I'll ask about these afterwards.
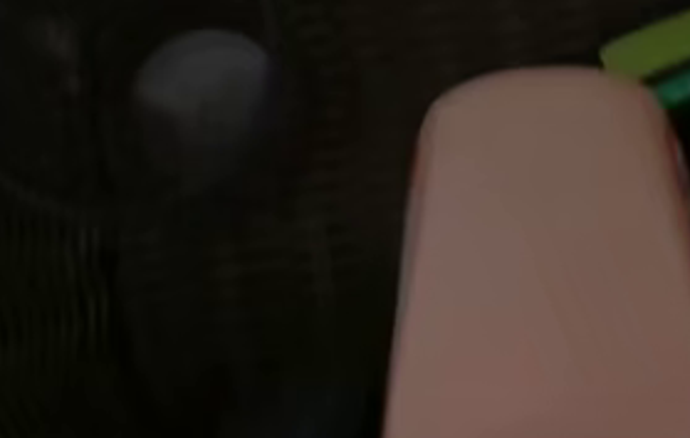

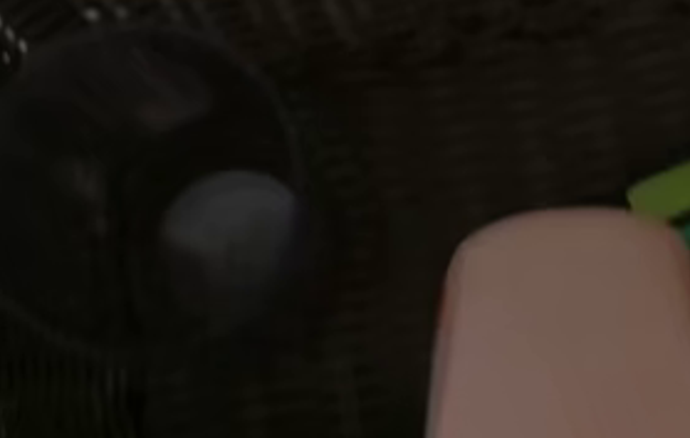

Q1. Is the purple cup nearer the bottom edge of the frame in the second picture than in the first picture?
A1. yes

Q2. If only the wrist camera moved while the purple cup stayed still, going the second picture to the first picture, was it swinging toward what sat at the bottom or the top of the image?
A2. the bottom

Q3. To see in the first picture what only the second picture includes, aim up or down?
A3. up

